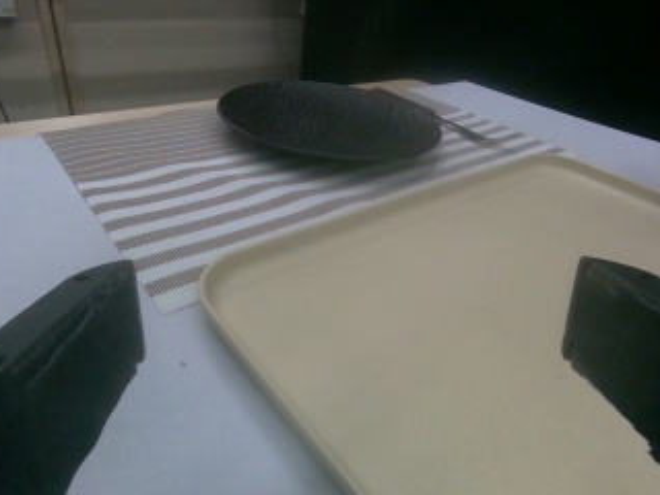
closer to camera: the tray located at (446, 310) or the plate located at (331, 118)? the tray
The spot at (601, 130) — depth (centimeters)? ~56.5 centimeters
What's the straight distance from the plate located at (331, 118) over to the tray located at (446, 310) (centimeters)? ~27.7 centimeters
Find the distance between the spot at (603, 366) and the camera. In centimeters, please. ~8.2 centimeters
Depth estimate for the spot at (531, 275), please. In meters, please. ~0.277 meters
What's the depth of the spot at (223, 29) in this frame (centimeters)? ~154.8 centimeters
